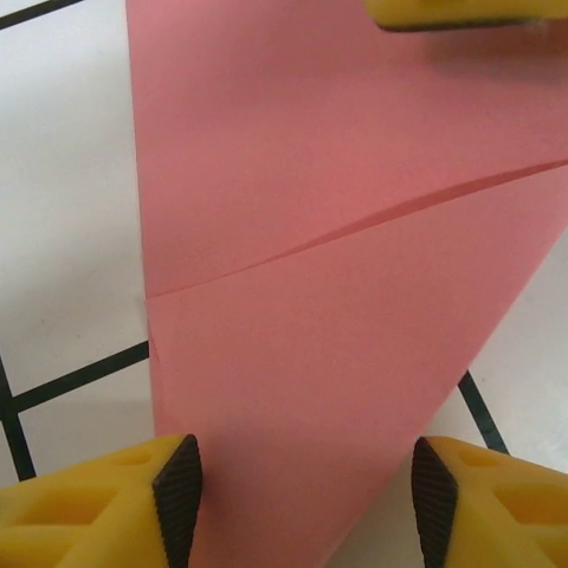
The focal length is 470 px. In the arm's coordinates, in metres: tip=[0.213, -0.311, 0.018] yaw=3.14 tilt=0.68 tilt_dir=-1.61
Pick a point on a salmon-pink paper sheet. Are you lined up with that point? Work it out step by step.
Salmon-pink paper sheet: pixel (357, 188)
Going straight down, the gripper lands at: (305, 454)
Gap right in the picture ≈ 0.012 m
Gap up in the picture ≈ 0.059 m
Picture right, in the arm's axes = (cos(yaw), sin(yaw)) = (cos(3.14), sin(3.14)) = (-1.000, 0.002)
Picture up, in the arm's axes = (-sin(yaw), cos(yaw)) = (-0.002, -1.000)
Move = gap right · picture right + gap up · picture up = 0.012 · (-1.000, 0.002) + 0.059 · (-0.002, -1.000) = (-0.012, -0.059) m
Target = tip + move = (0.213, -0.311) + (-0.012, -0.059) = (0.201, -0.370) m
Distance to move = √((-0.012)² + (-0.059)²) = 0.060 m
Lined up (within 0.02 m)? 0.060 ≥ 0.02, so no
